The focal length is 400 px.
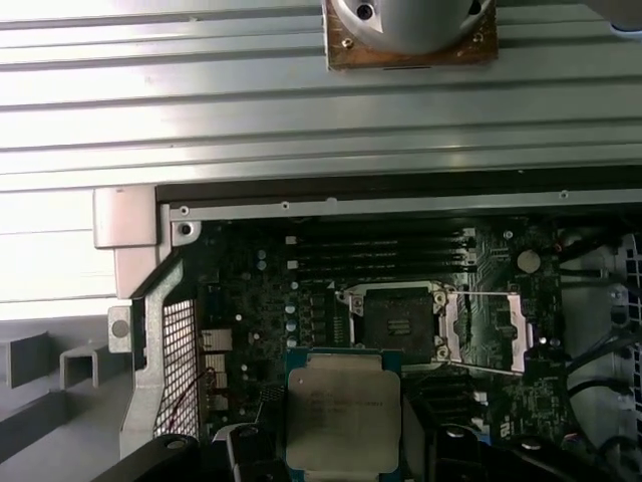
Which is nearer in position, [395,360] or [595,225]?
[395,360]

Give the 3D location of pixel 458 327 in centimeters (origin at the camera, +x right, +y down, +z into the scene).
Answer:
(11.7, 6.9, 33.2)

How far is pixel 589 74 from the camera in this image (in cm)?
37.1

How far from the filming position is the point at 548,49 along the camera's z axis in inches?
14.62

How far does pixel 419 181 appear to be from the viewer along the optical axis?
0.635 ft

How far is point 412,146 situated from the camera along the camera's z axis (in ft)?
1.212

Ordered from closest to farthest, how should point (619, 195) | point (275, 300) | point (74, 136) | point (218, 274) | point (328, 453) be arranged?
1. point (328, 453)
2. point (619, 195)
3. point (218, 274)
4. point (275, 300)
5. point (74, 136)

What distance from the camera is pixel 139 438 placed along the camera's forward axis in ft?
0.620

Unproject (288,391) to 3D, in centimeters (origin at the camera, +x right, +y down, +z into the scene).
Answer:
(-1.2, 5.5, 15.0)

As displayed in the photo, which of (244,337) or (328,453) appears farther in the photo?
(244,337)

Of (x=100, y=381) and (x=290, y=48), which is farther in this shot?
(x=290, y=48)

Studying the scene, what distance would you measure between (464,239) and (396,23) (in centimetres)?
18.5

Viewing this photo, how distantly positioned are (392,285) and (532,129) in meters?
0.200

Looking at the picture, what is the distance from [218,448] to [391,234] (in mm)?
258

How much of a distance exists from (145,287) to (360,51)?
0.931 feet

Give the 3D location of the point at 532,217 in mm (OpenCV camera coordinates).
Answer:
(185, -24, 343)

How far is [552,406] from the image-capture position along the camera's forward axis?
1.109ft

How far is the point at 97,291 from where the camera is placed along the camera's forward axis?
0.363 meters

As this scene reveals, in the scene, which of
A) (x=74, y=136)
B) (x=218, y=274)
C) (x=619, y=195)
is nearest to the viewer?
(x=619, y=195)

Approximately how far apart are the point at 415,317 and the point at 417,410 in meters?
0.213

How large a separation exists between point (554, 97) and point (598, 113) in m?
0.044

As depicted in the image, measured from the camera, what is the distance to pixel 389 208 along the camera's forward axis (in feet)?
0.637

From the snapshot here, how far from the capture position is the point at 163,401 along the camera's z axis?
20.5 centimetres
